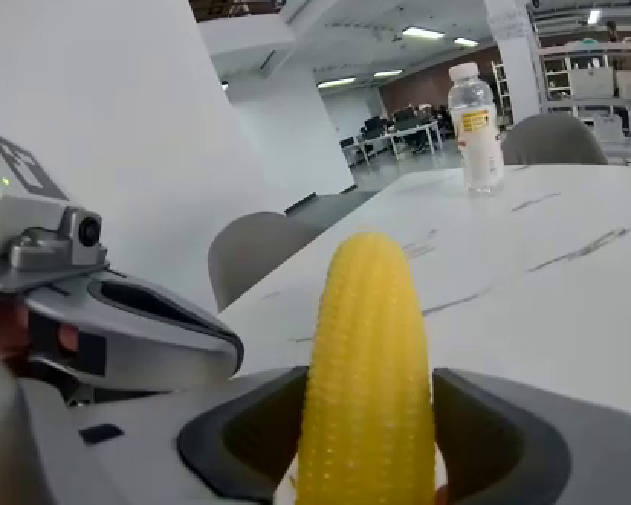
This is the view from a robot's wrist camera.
- Length of the straight line joining the corn cob at pixel (364, 417) and the surface at (361, 334)? Use inches. Round it.
= 1
- How far are the surface at (512, 183) and the surface at (532, 106) from each other? Use inches. Round it.
= 71
